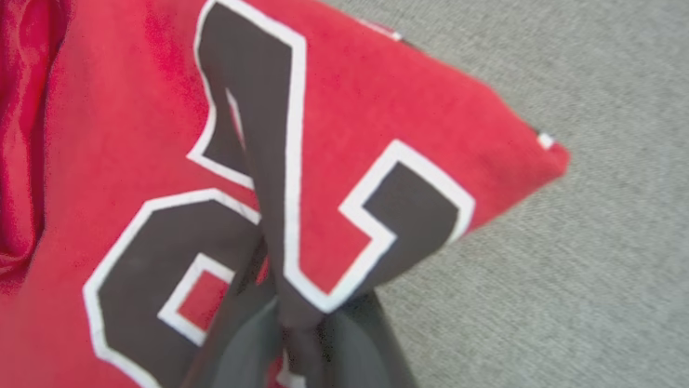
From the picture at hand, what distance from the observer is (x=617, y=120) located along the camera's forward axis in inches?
6.99

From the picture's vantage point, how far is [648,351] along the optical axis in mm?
158

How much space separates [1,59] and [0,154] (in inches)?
1.13

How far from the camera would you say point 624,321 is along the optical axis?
0.525ft

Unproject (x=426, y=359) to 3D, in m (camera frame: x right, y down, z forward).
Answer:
(0.026, 0.054, 0.154)

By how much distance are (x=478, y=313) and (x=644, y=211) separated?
0.068m

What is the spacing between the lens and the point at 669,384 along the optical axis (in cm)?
15.7

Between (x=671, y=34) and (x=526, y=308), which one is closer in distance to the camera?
(x=526, y=308)

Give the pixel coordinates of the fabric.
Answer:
(134, 155)

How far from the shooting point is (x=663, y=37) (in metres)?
0.190

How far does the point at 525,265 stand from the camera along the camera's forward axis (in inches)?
6.39

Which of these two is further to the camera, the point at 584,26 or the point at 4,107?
the point at 584,26

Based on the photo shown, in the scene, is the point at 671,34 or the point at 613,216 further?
the point at 671,34

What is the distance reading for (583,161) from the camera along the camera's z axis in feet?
0.566

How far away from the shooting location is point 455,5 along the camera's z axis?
187 millimetres

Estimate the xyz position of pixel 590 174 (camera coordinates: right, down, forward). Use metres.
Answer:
(0.085, -0.007, 0.171)

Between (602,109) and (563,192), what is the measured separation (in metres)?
0.037

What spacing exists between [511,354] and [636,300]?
45 mm
